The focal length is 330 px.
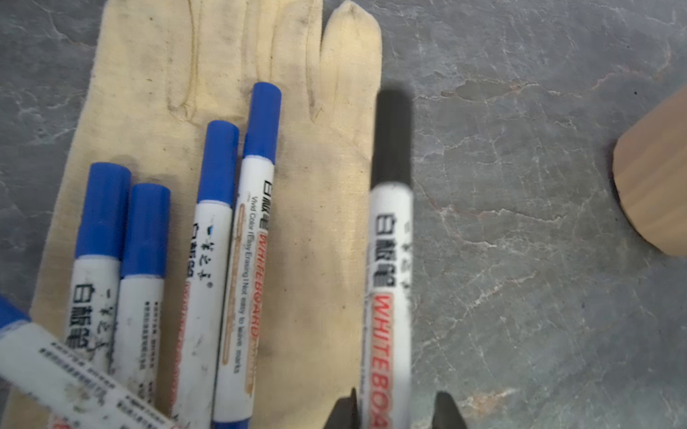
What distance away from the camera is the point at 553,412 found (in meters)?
0.173

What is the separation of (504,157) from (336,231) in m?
0.136

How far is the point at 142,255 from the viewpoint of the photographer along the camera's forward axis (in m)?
0.136

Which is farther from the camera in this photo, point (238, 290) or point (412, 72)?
point (412, 72)

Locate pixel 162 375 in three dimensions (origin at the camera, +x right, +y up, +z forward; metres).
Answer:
(-0.069, -0.059, 0.137)

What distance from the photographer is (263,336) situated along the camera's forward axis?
0.481ft

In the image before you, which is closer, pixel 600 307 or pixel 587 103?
pixel 600 307

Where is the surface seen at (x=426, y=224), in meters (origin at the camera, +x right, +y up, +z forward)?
(0.049, -0.006, 0.188)

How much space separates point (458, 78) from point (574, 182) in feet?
0.377

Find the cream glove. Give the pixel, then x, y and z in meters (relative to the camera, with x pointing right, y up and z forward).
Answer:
(308, 42), at (-0.017, 0.088, 0.188)

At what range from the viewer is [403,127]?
0.296ft

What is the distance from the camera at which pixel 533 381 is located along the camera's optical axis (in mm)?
176

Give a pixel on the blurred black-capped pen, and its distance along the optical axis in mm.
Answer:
[388,270], 80 mm

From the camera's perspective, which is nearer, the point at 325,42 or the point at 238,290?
the point at 238,290

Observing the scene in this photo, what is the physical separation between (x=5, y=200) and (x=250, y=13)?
12.8 cm

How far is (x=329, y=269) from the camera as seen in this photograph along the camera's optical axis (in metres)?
0.157

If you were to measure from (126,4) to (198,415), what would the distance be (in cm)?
16.6

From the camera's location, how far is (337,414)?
0.278 feet

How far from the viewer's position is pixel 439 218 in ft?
0.628
